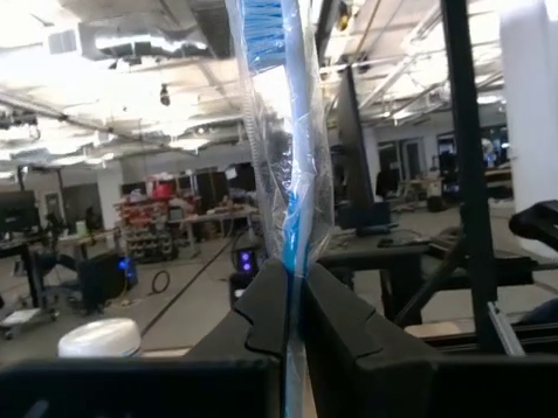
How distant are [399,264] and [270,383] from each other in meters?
1.14

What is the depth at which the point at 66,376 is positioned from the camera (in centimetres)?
3.4

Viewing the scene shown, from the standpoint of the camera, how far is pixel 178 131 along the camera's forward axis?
5.14 metres

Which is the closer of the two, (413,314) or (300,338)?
(300,338)

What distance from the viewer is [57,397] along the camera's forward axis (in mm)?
35

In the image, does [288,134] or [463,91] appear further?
[463,91]

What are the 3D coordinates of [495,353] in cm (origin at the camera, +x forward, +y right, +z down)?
(73.9, 41.1, 27.6)

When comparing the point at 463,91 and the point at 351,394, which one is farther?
the point at 463,91

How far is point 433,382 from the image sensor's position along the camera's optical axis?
0.124 feet

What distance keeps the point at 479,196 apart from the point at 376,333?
733mm

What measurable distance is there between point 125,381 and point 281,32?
0.340 ft

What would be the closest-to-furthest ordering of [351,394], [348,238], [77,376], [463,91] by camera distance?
[77,376], [351,394], [463,91], [348,238]

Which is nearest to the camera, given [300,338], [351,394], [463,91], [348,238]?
[351,394]

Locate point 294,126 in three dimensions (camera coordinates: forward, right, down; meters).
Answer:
(0.113, 0.004, -0.024)

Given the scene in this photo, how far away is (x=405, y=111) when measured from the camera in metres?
4.93

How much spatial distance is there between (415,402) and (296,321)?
5.4 centimetres

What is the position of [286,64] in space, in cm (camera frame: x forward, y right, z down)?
(11.2, 0.2, -4.3)

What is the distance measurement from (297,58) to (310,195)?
0.04 metres

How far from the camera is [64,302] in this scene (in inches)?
151.55

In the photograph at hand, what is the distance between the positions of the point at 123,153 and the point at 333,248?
4.50m

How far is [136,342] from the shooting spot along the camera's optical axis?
0.53 meters

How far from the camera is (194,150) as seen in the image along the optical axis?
5220 millimetres

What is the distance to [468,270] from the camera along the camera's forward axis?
742mm
